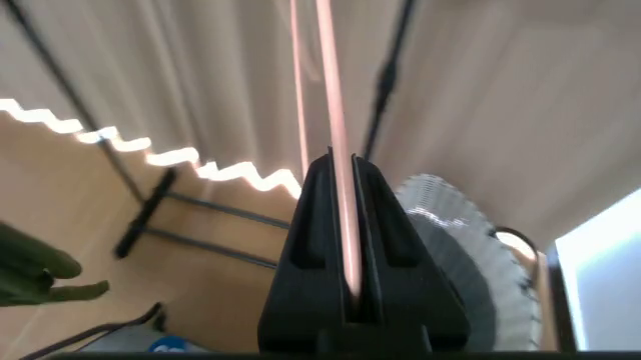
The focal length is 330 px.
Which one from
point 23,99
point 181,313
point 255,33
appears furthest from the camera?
point 23,99

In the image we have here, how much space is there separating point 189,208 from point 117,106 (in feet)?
1.403

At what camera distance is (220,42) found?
85.0 cm

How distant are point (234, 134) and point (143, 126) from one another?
35.6 cm

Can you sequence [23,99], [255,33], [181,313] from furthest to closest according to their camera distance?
[23,99], [181,313], [255,33]

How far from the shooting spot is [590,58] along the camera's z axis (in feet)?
2.317

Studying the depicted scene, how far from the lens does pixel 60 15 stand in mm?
838

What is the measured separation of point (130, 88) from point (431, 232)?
3.416ft

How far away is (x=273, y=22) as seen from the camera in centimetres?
77.9

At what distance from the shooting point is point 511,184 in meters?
1.006

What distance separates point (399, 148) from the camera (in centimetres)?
105.1

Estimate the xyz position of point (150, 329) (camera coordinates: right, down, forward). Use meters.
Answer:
(-0.413, 0.360, 0.788)

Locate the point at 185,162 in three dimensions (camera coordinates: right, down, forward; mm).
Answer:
(-520, -75, 1260)

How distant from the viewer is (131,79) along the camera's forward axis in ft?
3.329

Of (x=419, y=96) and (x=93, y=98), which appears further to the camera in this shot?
(x=93, y=98)

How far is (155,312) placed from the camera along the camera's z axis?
0.972 metres

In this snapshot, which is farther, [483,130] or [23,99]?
[23,99]

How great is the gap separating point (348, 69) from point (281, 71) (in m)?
0.184

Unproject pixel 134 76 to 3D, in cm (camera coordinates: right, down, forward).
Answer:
(-57.7, -32.9, 100.4)

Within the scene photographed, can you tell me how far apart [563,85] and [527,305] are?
52.2 centimetres

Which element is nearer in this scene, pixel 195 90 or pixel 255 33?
pixel 255 33

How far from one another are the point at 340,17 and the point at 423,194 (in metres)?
0.483

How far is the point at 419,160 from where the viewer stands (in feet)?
3.501
